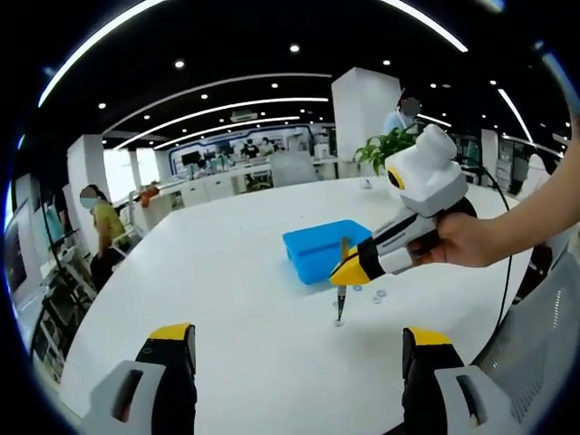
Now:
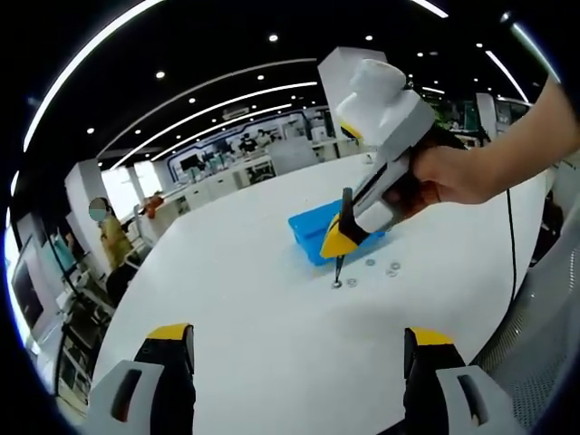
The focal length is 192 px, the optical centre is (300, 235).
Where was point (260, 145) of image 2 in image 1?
[262, 153]
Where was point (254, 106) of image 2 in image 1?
[263, 113]
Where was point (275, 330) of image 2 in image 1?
[261, 342]
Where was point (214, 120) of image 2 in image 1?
[221, 121]
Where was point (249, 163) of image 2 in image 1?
[249, 169]
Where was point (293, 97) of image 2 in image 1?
[302, 110]
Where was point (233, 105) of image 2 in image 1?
[242, 108]
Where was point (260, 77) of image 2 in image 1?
[274, 85]
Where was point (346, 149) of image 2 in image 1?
[346, 170]
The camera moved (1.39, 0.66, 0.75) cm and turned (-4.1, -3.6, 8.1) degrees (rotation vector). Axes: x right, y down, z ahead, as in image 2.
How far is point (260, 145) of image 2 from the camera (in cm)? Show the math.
Same point in image 1: (262, 153)
Lens distortion: too large to triangulate
Depth by eye ≈ 494.0 cm
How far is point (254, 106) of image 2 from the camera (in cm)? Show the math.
Same point in image 1: (263, 113)
Lens distortion: too large to triangulate
Depth by eye ≈ 448.9 cm
